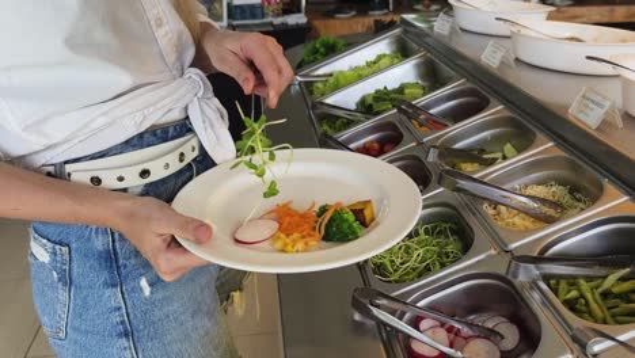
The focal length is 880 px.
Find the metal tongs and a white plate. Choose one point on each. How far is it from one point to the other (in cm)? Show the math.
Metal tongs: pixel (501, 195), depth ≈ 109.0 cm
White plate: pixel (303, 190), depth ≈ 105.6 cm
Gap in the image plane ≈ 24.5 cm
Depth gap = 109.0 - 105.6 = 3.4 cm
Total distance = sqrt(gap in the image plane^2 + depth gap^2) = sqrt(24.5^2 + 3.4^2) = 24.7 cm
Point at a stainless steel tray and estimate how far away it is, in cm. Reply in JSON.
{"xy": [546, 174], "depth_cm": 117.2}
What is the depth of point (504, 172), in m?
1.180
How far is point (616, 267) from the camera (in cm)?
97.4
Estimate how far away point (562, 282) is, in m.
0.976
